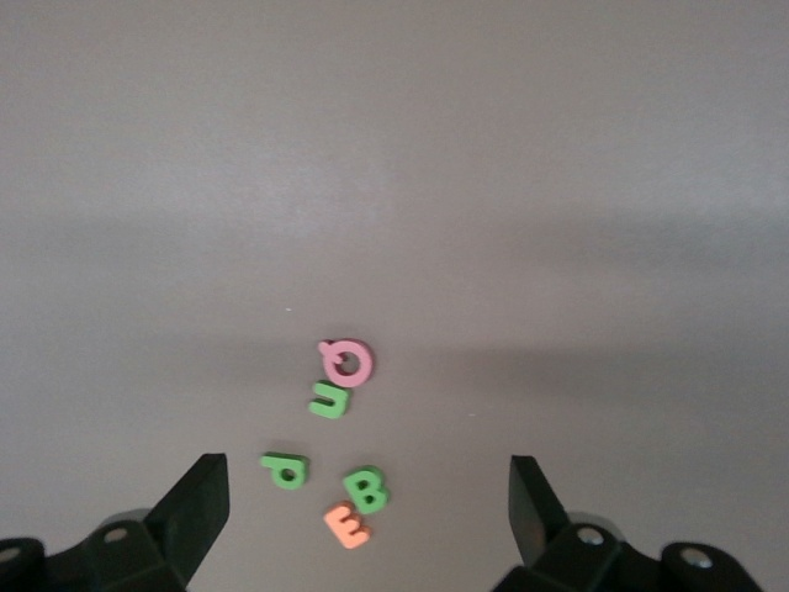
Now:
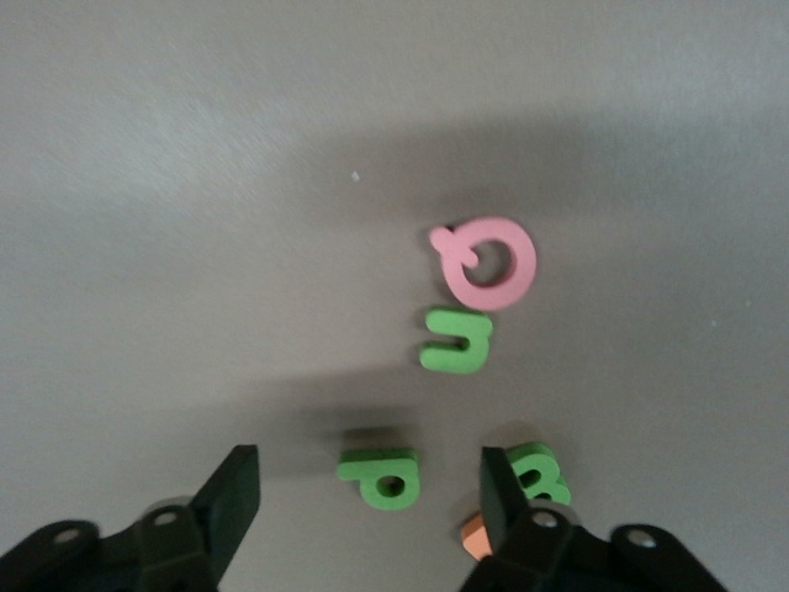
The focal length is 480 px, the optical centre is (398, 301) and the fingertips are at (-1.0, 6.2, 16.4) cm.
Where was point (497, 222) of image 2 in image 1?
[352, 344]
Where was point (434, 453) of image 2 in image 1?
[314, 460]
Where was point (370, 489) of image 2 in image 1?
[276, 474]
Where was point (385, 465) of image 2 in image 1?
[286, 462]
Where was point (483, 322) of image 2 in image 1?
[342, 393]
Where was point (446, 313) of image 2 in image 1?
[324, 385]
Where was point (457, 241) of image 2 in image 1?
[331, 350]
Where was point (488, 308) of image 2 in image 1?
[345, 386]
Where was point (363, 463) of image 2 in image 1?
[274, 458]
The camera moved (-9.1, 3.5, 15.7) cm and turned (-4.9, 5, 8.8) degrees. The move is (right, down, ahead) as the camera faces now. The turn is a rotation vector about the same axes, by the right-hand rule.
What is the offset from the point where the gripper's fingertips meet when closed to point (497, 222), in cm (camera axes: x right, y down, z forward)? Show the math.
In image 1: (352, 344)
Lens distortion: small
With the camera's turn undone = (352, 344) rotated by (4.9, -5, -8.8) degrees = (314, 313)
Parallax in x = 314 - 497 = -183 px
Pixels from centre = 314 - 398 = -84 px
Depth = (focal length * move right - pixels from centre * move ahead) / parallax = (480 * (-9.1) - (-84) * 15.7) / (-183) = (-4368 - (-1318.8)) / (-183) = -3049.2 / (-183) = 16.7 cm
Right of the camera = (x - centre x) * depth / focal length = (497 - 398) * 16.7 / 480 = 3.4 cm
Down from the camera = (y - centre y) * depth / focal length = (222 - 301) * 16.7 / 480 = -2.7 cm
Offset = (right, down, depth) - fingertips = (3.4, -2.7, 16.7) - (-1.0, 6.2, 16.4) = (4.4, -8.9, 0.3) cm
Would the fingertips close on that exact spot? no
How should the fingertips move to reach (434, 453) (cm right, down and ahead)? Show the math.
In image 1: (314, 460)
Lens distortion: small
With the camera's turn undone = (314, 460) rotated by (4.9, -5, -8.8) degrees = (295, 432)
Parallax in x = 295 - 434 = -139 px
Pixels from centre = 295 - 398 = -103 px
Depth = (focal length * move right - pixels from centre * move ahead) / parallax = (480 * (-9.1) - (-103) * 15.7) / (-139) = (-4368 - (-1617.1)) / (-139) = -2750.9 / (-139) = 19.8 cm
Right of the camera = (x - centre x) * depth / focal length = (434 - 398) * 19.8 / 480 = 1.5 cm
Down from the camera = (y - centre y) * depth / focal length = (453 - 301) * 19.8 / 480 = 6.3 cm
Offset = (right, down, depth) - fingertips = (1.5, 6.3, 19.8) - (-1.0, 6.2, 16.4) = (2.5, 0.1, 3.4) cm
Would the fingertips close on that exact spot? no
